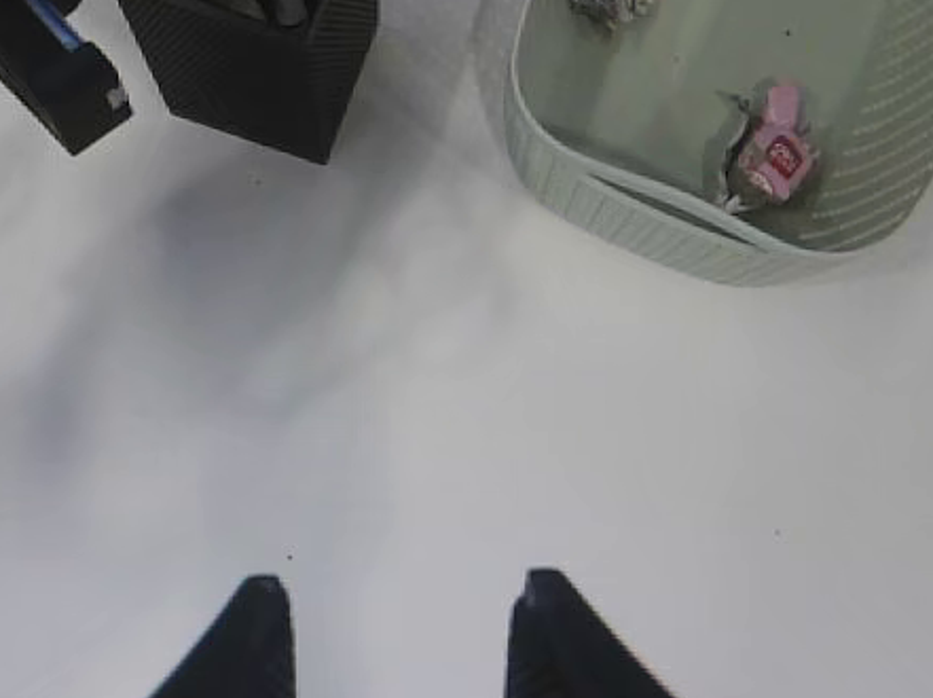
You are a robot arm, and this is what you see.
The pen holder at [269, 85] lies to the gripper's left.
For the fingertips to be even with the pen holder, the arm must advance 29.5 cm.
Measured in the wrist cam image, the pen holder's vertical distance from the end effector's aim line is 1.5 cm up.
